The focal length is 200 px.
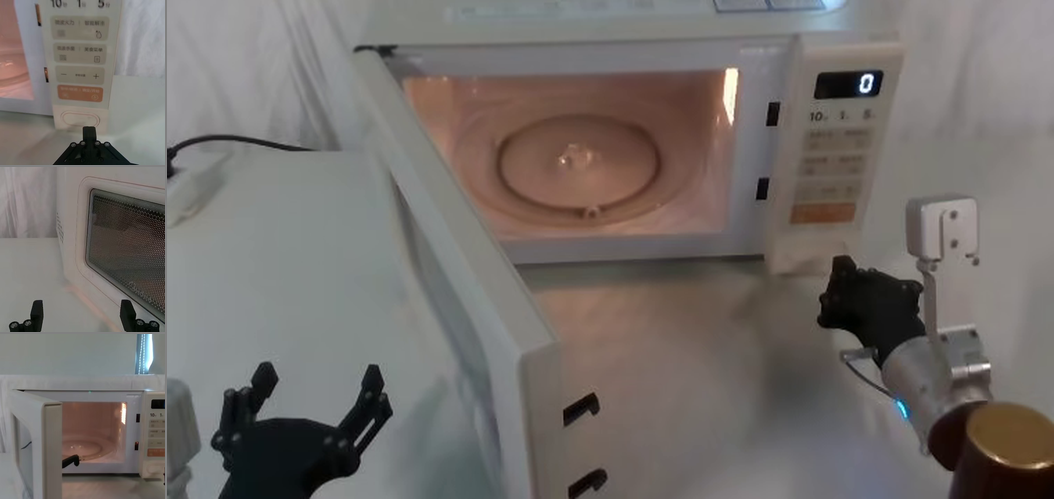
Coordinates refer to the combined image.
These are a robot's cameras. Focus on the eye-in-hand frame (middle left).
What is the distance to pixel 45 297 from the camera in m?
0.366

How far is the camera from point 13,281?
1.330 feet

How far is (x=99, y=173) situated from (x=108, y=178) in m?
0.019

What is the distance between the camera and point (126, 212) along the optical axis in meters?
0.236

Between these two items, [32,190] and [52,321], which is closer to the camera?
[52,321]

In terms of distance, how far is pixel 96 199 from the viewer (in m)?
0.279

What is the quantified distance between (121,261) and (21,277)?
0.246 metres

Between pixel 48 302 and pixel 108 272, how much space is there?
0.136m

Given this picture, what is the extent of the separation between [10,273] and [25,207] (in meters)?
0.289

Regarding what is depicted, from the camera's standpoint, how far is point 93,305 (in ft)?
1.153

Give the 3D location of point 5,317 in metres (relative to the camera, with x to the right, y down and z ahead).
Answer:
(-0.123, 0.108, 0.317)

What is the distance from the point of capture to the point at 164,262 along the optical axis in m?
0.205

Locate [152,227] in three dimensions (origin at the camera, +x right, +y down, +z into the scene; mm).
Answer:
(72, -23, 209)

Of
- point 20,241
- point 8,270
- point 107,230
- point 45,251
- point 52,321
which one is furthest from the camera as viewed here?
point 20,241

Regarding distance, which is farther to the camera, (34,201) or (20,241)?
(34,201)

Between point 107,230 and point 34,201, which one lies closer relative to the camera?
point 107,230

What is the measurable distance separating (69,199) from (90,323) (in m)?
0.201

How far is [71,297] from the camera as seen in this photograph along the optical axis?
370 mm

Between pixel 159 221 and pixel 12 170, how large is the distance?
0.534 m

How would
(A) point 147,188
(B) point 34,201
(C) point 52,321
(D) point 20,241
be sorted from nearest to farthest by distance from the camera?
(A) point 147,188 → (C) point 52,321 → (D) point 20,241 → (B) point 34,201

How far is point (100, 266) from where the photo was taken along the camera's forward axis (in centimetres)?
29.6

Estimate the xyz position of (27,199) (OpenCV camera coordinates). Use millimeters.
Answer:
(-181, -166, 635)

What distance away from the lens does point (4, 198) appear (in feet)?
2.036
